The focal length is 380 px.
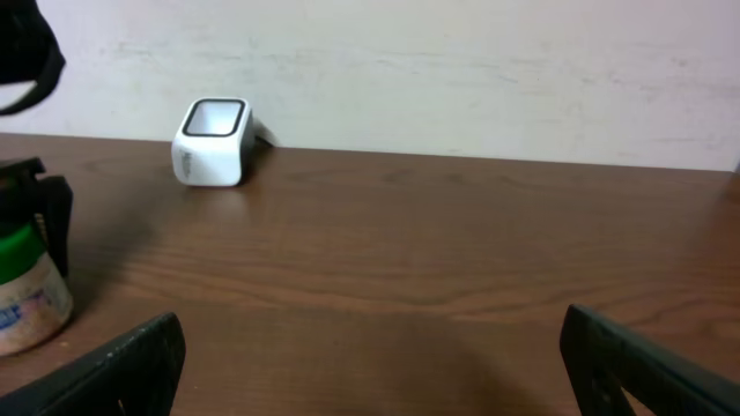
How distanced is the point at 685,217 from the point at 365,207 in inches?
15.65

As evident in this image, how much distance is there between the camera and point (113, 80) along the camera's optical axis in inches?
23.19

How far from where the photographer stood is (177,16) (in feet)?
1.755

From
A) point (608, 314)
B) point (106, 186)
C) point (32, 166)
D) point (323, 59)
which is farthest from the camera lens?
point (323, 59)

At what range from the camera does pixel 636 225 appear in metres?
0.442

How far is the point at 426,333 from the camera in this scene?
29.7 cm

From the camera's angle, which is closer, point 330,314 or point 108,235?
point 330,314

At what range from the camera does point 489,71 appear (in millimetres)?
538

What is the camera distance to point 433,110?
57.4 centimetres

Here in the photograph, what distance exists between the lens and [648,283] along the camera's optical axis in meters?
0.355

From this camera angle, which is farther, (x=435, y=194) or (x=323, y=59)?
(x=323, y=59)

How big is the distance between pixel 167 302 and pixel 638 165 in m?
0.678

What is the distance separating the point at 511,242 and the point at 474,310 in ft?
0.391

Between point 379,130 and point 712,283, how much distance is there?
1.442ft

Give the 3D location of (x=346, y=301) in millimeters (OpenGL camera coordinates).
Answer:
(-18, -82, -324)

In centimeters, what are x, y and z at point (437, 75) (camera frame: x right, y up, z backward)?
(10.4, 19.2, -54.8)

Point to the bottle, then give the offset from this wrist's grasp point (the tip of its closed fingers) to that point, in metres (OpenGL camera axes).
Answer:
(24, 294), offset (-0.236, -0.026, -0.162)

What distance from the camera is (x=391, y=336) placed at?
0.293 metres
